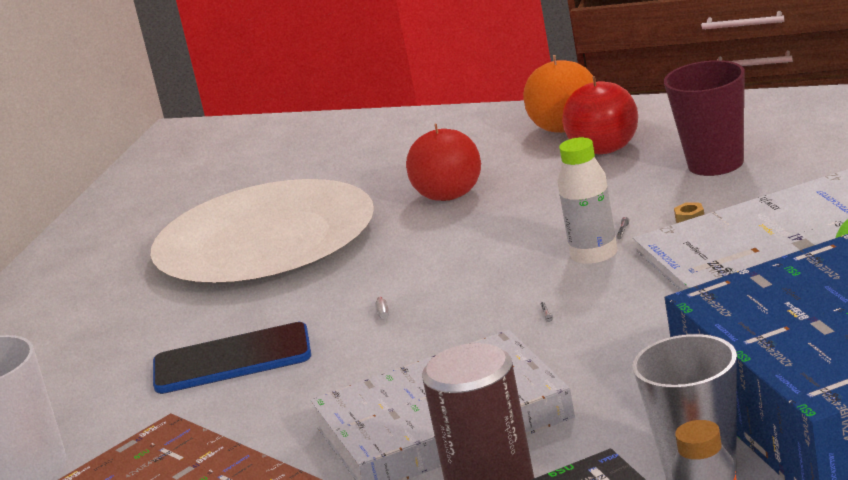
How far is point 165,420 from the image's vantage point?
5.535 feet

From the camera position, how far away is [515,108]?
7.245 ft

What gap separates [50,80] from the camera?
216.5cm

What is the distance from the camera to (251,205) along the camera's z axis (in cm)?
207.7

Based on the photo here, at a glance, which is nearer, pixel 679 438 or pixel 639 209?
pixel 679 438

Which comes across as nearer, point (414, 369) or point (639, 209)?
point (414, 369)

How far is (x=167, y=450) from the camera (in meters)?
1.641

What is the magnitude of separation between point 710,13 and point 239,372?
6.241 feet

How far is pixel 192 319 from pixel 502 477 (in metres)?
0.515

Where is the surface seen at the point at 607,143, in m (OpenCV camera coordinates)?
(0.184, -0.097, 2.019)

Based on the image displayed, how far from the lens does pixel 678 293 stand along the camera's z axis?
1.582 metres

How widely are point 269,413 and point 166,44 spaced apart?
3740 mm

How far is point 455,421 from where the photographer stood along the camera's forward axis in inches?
56.66

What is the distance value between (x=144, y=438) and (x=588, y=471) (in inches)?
17.33

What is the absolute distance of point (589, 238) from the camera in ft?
5.982

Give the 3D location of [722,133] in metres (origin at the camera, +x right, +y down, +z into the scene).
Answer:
(0.286, -0.102, 1.931)

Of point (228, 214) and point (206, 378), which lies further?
point (228, 214)
